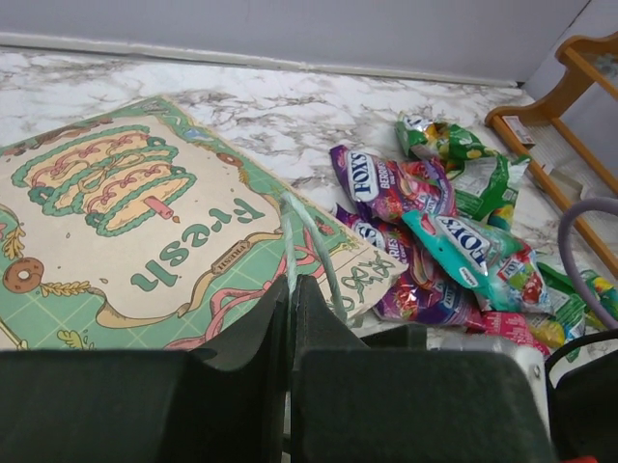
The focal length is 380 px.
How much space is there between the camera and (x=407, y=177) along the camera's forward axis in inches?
19.07

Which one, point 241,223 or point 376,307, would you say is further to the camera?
point 376,307

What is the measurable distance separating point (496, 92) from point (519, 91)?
0.262ft

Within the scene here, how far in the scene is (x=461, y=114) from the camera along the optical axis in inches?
27.32

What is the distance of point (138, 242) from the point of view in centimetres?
22.2

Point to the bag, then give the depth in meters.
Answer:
(435, 231), 0.407 meters

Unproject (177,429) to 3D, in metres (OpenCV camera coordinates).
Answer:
(-0.011, 0.016, 0.031)

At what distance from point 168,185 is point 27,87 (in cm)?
33.6

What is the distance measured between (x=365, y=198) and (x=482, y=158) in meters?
0.177

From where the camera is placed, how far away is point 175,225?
232 mm

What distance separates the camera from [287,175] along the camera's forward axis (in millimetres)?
477

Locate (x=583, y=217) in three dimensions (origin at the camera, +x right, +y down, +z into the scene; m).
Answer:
(0.443, -0.031, 0.611)

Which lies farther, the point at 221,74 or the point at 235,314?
the point at 221,74

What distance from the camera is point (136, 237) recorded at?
8.82 inches

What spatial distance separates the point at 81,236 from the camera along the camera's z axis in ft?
0.729

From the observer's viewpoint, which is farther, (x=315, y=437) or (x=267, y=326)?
(x=267, y=326)

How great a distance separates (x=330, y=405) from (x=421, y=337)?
6.99 inches

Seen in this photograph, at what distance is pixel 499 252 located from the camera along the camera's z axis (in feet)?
1.269
